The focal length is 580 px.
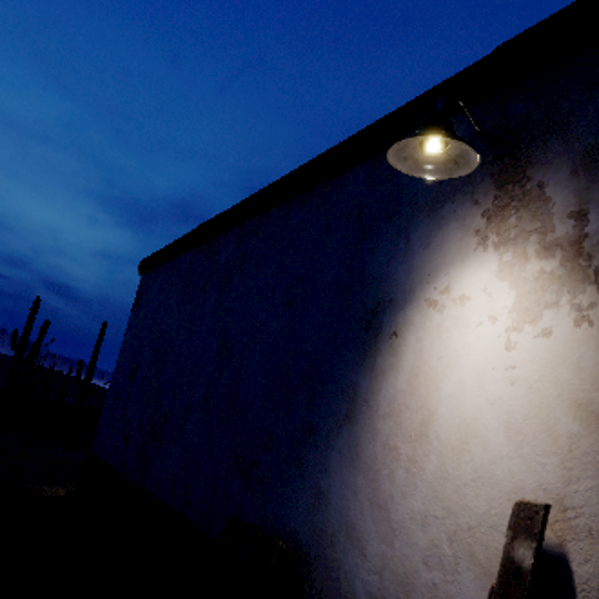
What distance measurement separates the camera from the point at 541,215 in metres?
3.14

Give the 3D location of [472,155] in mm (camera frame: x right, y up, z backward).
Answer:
(878, 752, -3111)

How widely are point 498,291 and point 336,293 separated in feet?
4.97

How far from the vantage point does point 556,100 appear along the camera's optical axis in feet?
10.7

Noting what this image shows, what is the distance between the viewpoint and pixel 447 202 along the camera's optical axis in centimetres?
378

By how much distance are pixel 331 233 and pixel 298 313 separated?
72 centimetres

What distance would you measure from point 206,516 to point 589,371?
370 cm

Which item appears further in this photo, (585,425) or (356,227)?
(356,227)

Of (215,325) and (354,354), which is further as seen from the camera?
(215,325)

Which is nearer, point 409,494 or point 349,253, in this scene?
point 409,494

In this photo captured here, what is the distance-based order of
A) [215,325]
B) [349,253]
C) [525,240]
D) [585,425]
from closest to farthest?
[585,425]
[525,240]
[349,253]
[215,325]

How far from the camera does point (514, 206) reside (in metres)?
3.31

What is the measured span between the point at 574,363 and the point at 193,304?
5.26 m

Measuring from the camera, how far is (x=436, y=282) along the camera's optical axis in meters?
3.65

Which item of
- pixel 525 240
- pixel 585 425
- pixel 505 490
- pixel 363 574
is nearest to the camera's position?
pixel 585 425

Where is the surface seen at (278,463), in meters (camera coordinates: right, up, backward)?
(-0.18, -1.23, -4.55)

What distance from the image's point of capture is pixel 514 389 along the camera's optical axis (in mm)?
2987

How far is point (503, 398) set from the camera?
302cm

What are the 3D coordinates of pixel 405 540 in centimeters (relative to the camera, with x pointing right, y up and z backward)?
(53, -125, -329)

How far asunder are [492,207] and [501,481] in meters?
1.46

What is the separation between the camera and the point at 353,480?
12.4 feet

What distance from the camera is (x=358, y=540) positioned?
3.58 metres

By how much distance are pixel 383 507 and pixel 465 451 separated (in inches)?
25.7
